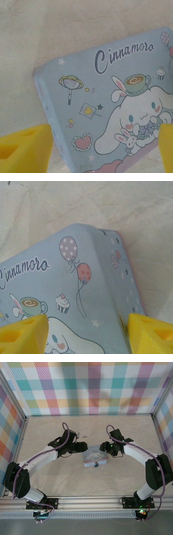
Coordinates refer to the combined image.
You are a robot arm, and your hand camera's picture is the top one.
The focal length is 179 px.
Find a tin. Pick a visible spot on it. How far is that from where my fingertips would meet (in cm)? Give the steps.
Where the fingertips would meet: at (105, 133), depth ≈ 9.3 cm
Tin: at (111, 92), depth ≈ 17.7 cm
Ahead = object depth - fingertip depth = 17.7 - 9.3 = 8.4 cm
Right of the fingertips ≈ 0.6 cm
Down from the fingertips ≈ -0.9 cm
Straight-line distance = sqrt(ahead^2 + right^2 + down^2) = sqrt(8.4^2 + 0.6^2 + (-0.9)^2) = 8.5 cm
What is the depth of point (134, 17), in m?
0.299
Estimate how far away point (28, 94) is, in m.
0.208
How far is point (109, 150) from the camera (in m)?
0.171
